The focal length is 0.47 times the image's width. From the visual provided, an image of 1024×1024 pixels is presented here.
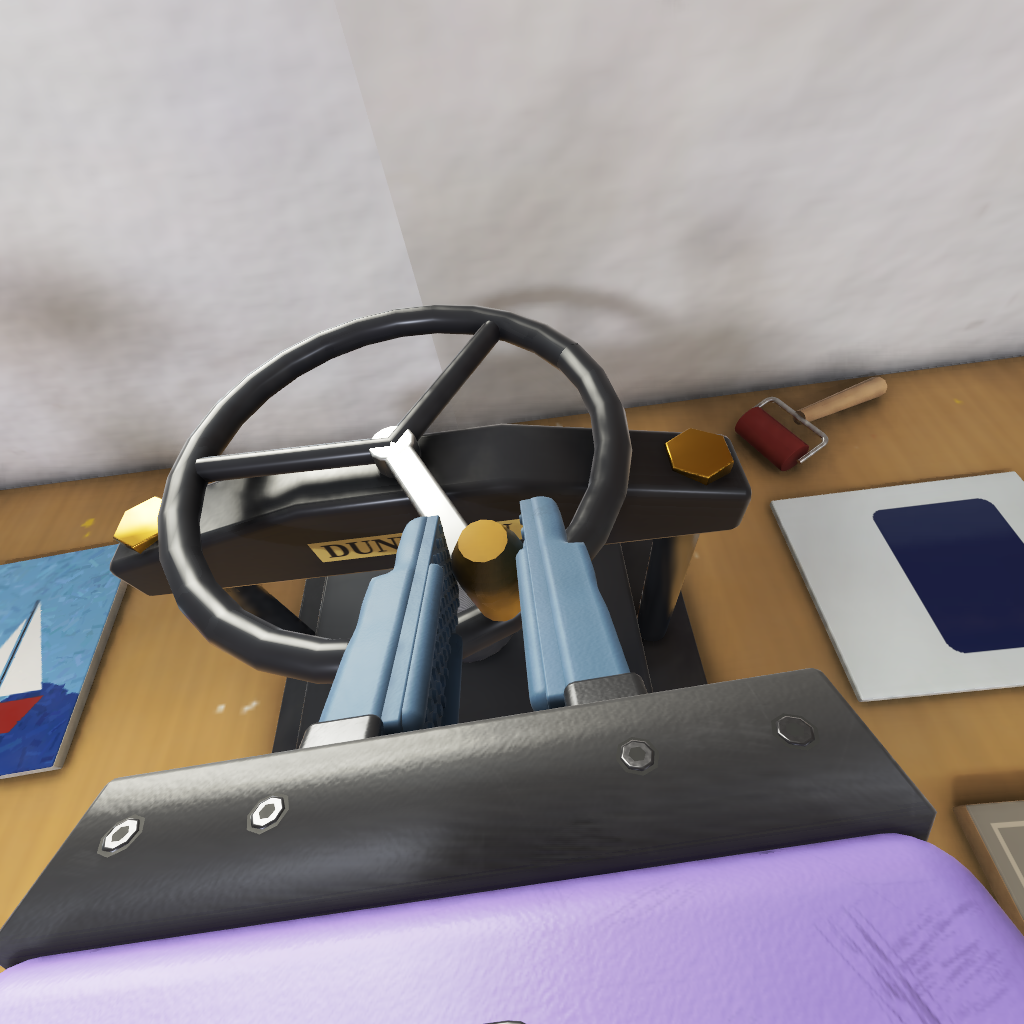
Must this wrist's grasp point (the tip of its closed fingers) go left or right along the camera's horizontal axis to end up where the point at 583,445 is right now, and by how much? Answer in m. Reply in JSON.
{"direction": "right", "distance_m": 0.043}

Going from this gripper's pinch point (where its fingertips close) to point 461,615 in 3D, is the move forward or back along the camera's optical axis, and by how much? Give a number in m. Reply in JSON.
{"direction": "forward", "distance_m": 0.021}

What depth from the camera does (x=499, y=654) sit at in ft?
1.205

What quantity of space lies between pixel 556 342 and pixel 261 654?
0.191 meters

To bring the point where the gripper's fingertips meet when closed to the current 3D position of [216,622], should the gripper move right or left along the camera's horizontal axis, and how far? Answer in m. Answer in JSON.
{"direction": "left", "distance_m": 0.100}

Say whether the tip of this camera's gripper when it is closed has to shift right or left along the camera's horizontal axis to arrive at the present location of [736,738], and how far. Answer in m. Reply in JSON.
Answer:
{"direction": "right", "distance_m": 0.033}

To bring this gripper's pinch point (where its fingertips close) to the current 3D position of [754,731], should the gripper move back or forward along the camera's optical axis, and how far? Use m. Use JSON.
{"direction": "back", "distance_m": 0.096}

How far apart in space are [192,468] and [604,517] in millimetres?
190

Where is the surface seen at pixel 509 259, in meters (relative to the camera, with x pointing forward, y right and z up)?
(0.472, -0.002, 0.237)

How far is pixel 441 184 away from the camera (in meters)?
0.417

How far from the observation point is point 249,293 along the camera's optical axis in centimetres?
48.3

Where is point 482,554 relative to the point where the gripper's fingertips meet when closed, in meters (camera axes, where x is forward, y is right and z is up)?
(-0.016, -0.001, -0.001)

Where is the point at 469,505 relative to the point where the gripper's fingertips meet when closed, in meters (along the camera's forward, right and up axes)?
(0.083, -0.013, 0.014)

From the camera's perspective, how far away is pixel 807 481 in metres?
0.534

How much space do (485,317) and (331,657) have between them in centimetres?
19.3

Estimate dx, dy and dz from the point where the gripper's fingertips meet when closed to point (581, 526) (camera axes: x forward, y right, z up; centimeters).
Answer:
(3.5, 3.3, 0.5)

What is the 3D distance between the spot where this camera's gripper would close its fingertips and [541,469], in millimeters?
91

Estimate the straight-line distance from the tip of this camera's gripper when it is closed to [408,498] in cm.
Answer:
9.0

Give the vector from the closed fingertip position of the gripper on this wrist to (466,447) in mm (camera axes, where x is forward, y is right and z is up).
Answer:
(91, -15, 42)

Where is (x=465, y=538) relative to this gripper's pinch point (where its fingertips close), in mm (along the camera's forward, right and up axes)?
(-13, -6, 3)
